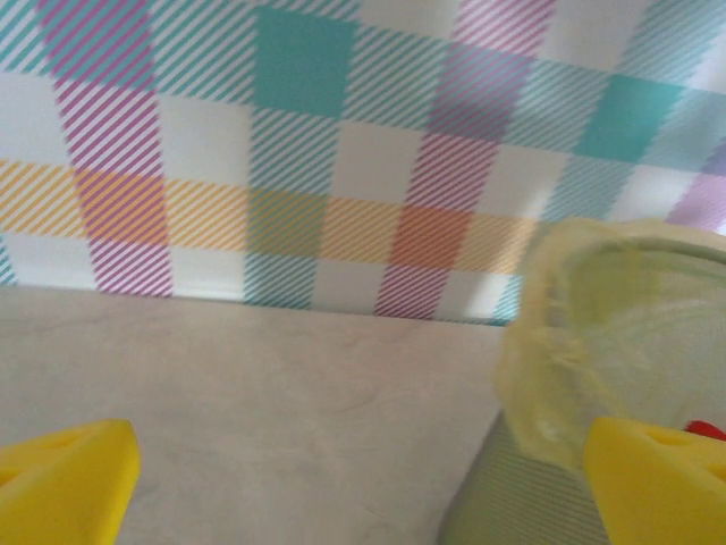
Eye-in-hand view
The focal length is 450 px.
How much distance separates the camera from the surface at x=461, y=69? Approx. 426mm
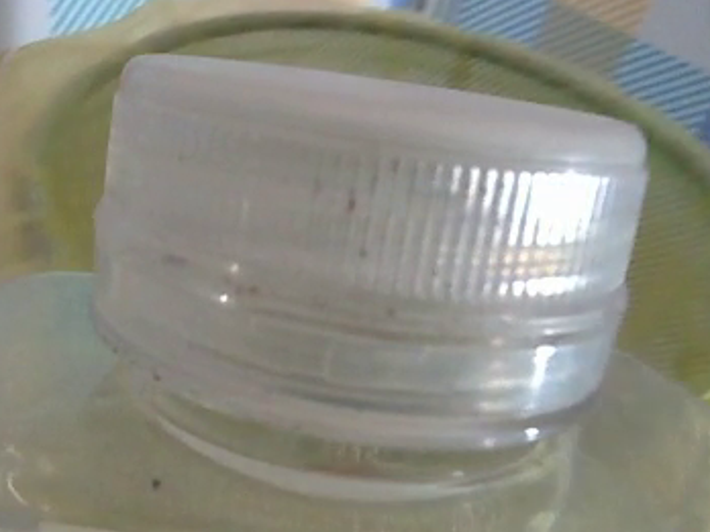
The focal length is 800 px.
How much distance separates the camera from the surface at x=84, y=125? Approx. 286mm
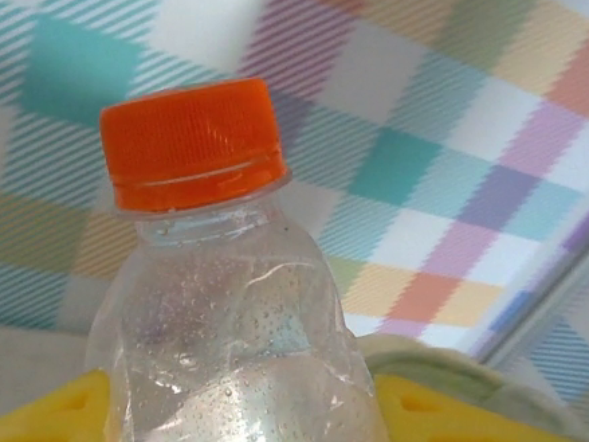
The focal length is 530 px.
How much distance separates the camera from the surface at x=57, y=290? Approx. 555mm
